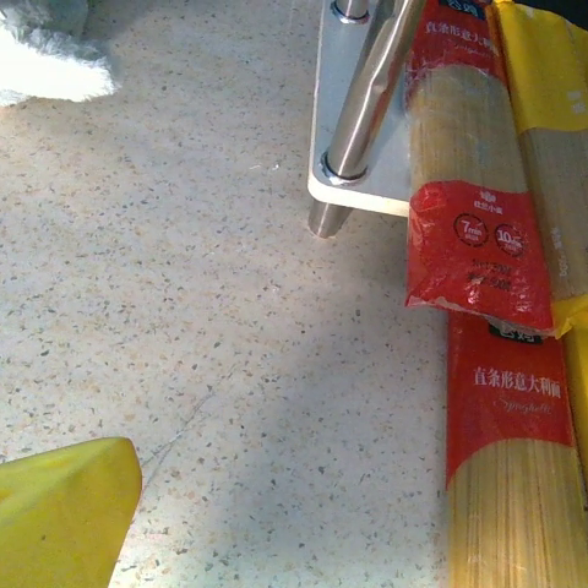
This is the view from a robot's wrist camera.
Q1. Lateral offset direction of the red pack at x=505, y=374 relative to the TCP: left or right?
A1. My answer: right.

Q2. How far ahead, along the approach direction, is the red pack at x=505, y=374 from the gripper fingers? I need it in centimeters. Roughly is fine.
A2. 18 cm from the fingertips.

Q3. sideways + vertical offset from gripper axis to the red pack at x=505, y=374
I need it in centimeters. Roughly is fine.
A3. Move 9 cm to the right and 11 cm down.

